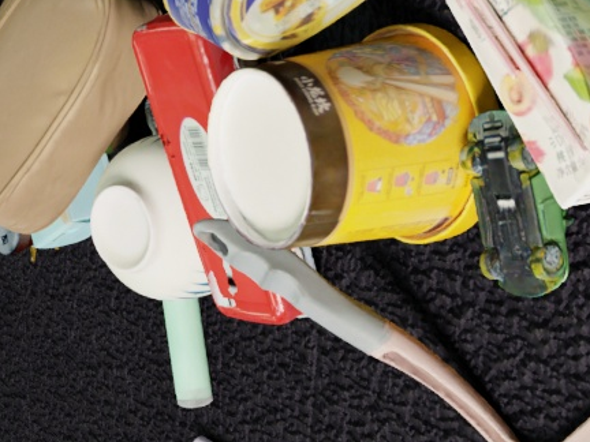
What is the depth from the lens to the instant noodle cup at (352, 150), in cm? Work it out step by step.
Edges: (211, 108), (498, 108)
Actual size across the view ≈ 14.9 cm
Size in the image = 498 - 211 = 287 px
Focal length ≈ 1250 px
Depth = focal length × actual size / size in the image = 1250 × 14.9 / 287 = 64.9 cm
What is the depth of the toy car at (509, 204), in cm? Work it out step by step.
Edges: (502, 110), (532, 298)
Actual size across the view ≈ 9.2 cm
Size in the image = √((532 - 502)² + (298 - 110)²) = 190 px
Depth = focal length × actual size / size in the image = 1250 × 9.2 / 190 = 60.5 cm
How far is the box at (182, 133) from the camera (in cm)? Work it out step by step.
Edges: (168, 17), (246, 322)
Actual size across the view ≈ 19.3 cm
Size in the image = √((246 - 168)² + (322 - 17)²) = 315 px
Depth = focal length × actual size / size in the image = 1250 × 19.3 / 315 = 76.6 cm
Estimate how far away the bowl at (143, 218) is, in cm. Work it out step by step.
Edges: (130, 143), (184, 298)
Actual size across the view ≈ 11.1 cm
Size in the image = √((184 - 130)² + (298 - 143)²) = 164 px
Depth = focal length × actual size / size in the image = 1250 × 11.1 / 164 = 84.6 cm
